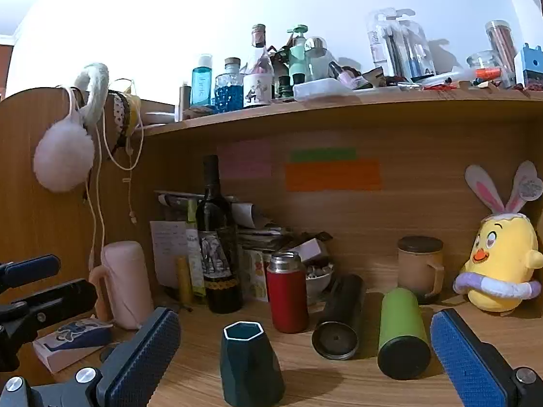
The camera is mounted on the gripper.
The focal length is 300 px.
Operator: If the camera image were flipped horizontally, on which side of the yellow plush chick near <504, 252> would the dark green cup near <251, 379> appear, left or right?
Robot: Right.
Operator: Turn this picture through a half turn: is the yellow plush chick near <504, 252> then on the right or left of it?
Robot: Left.
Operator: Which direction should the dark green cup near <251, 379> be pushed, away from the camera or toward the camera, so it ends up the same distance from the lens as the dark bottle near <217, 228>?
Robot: Away from the camera.
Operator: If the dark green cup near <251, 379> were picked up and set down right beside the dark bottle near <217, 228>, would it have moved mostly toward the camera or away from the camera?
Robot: Away from the camera.
